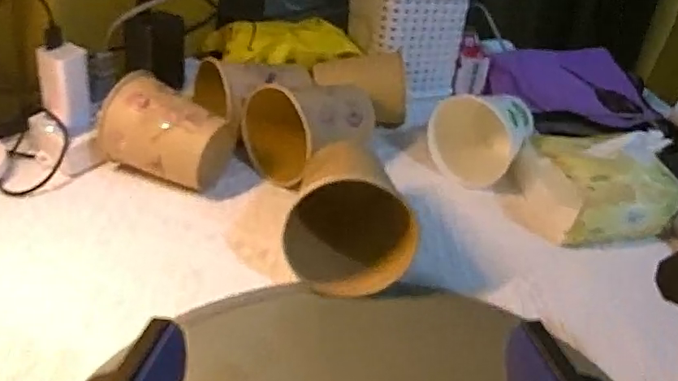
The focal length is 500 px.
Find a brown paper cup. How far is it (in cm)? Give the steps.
Location: (153, 129)
Edge pixels: (142, 171), (187, 98)
Span in the image = √((187 − 142)² + (171 − 98)²) = 86 px
Real span ≈ 5.8 cm
Depth = focal length × real span / span in the image = 500 × 5.8 / 86 = 33.7 cm
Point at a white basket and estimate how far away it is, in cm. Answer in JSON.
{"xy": [424, 27], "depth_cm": 45.2}
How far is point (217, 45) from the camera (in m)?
0.450
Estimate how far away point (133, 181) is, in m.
0.341
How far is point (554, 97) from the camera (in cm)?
48.1
